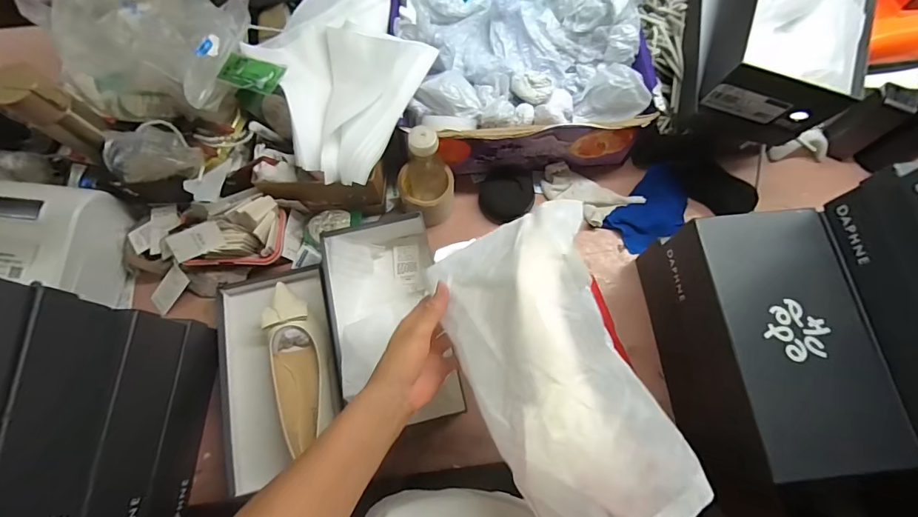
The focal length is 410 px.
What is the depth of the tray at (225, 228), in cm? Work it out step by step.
Edges: (164, 239), (283, 238)
Actual span ~ 18.5 cm
Span in the image = sqrt((283 - 164)**2 + (239 - 238)**2) = 119 px
Distance from the camera = focal length * actual span / span in the image = 410 * 18.5 / 119 = 63.7 cm
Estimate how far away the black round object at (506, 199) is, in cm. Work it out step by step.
Edges: (506, 165), (506, 223)
Actual span ~ 9.8 cm
Span in the image = 223 - 165 = 58 px
Distance from the camera = focal length * actual span / span in the image = 410 * 9.8 / 58 = 69.3 cm
